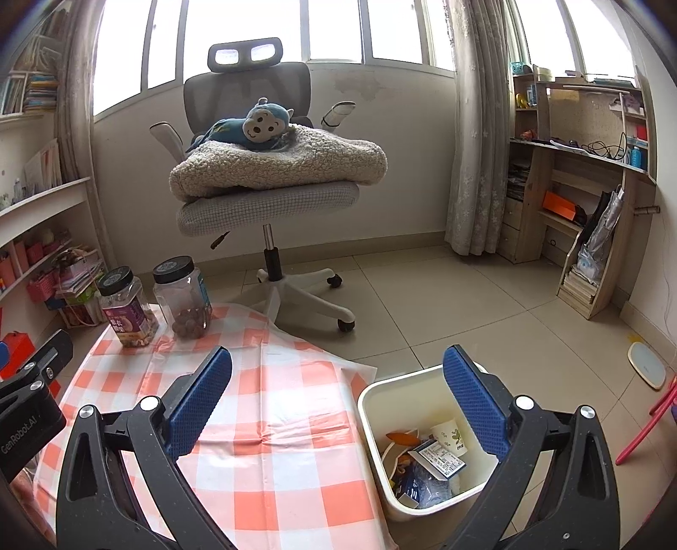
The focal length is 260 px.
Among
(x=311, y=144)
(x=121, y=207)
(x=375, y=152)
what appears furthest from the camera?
(x=121, y=207)

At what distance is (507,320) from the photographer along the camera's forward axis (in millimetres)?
882

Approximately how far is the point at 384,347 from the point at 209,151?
0.769 meters

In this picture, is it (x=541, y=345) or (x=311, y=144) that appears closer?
(x=311, y=144)

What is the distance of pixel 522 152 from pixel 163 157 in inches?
77.42

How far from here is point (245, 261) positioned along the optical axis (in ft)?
4.504

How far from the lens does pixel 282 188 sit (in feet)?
1.887

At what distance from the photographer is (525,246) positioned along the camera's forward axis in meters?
1.256

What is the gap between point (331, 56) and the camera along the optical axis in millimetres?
1013

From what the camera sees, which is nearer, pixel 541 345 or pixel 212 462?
pixel 212 462

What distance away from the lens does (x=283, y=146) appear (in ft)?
2.084

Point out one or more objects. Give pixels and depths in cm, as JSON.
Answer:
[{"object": "bin", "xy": [372, 398], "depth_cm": 38.1}, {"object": "trash", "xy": [427, 461], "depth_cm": 37.9}]

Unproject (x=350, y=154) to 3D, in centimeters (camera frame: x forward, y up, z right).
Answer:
(59.4, 30.1, 3.0)

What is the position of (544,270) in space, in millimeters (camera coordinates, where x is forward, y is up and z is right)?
(1210, 39, 1240)

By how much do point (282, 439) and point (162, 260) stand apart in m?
1.358

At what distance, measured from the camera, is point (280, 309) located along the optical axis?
1.032m

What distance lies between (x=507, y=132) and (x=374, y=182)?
1007mm

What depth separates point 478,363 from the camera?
72.0 centimetres
